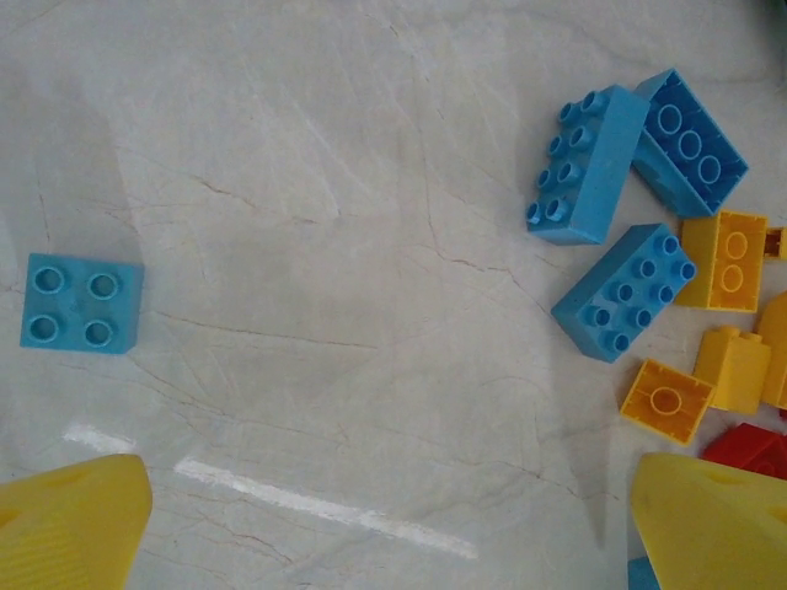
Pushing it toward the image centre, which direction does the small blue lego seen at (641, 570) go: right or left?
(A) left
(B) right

A

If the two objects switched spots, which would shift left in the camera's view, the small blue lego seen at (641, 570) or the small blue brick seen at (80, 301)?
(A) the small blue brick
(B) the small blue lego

B

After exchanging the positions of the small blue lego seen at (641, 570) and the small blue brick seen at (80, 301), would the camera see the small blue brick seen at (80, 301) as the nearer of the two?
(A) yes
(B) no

B

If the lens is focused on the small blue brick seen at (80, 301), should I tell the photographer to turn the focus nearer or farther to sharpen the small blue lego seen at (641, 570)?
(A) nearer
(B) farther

B

